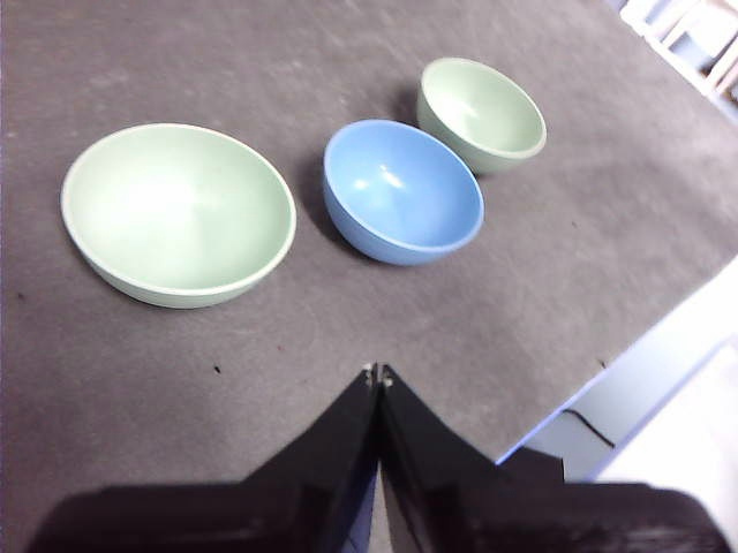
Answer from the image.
### How much lateral travel brings the tool tip in line with the pale green bowl at (178, 213)?
14.6 cm left.

### Determine the left-right offset of the blue bowl at (401, 191) from the fingertips.
2.2 cm right.

### what's the forward distance to the blue bowl at (401, 191) from the fingertips along the approach axis
Approximately 36.1 cm.

### How far ahead of the fingertips, along the approach axis, is the pale green bowl at (178, 213)?
Approximately 26.3 cm.

